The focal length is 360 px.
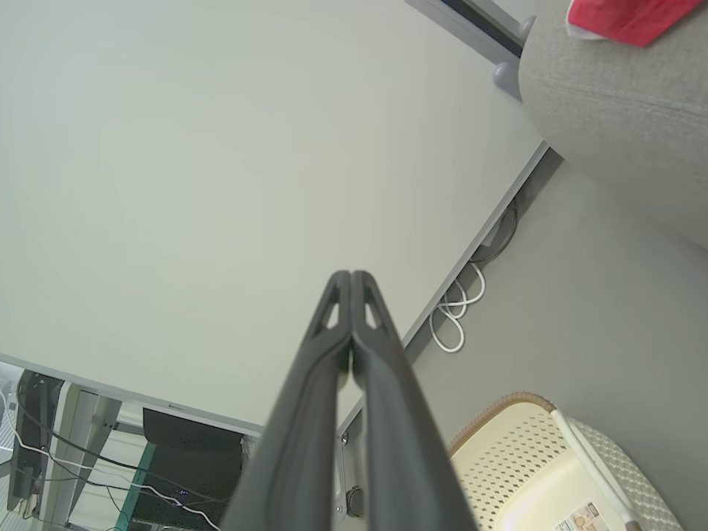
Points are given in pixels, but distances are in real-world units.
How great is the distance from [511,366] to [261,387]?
1.859 feet

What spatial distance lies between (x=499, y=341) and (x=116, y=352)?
2.638 ft

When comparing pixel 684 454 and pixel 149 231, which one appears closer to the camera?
pixel 684 454

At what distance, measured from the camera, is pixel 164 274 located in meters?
0.703

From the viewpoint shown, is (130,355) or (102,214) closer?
(102,214)

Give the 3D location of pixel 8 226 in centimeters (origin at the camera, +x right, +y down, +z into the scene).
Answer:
(-62.1, -7.0, 62.3)

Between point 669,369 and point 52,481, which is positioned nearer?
point 669,369

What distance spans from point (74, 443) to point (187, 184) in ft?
2.839

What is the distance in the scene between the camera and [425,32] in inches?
22.39

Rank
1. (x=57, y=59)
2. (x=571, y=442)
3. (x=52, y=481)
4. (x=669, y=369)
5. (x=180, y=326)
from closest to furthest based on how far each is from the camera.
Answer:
(x=571, y=442) < (x=669, y=369) < (x=57, y=59) < (x=180, y=326) < (x=52, y=481)

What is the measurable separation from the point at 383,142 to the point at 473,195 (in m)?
0.213

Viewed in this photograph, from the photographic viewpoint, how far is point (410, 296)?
80.1 cm

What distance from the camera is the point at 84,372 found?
0.786 m

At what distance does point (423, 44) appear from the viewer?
0.576 meters

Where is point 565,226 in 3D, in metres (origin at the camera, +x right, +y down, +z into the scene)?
(0.390, -0.072, 0.659)

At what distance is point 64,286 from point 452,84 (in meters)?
0.817

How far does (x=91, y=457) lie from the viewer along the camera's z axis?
42.53 inches

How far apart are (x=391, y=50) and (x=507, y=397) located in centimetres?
54.1

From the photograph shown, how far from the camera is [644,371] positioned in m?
0.453

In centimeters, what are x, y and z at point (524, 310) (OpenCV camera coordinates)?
(31.8, 8.3, 66.9)

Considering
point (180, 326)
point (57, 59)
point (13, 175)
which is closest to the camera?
point (57, 59)

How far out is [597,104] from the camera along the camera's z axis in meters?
0.258

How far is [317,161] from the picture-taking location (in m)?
0.641
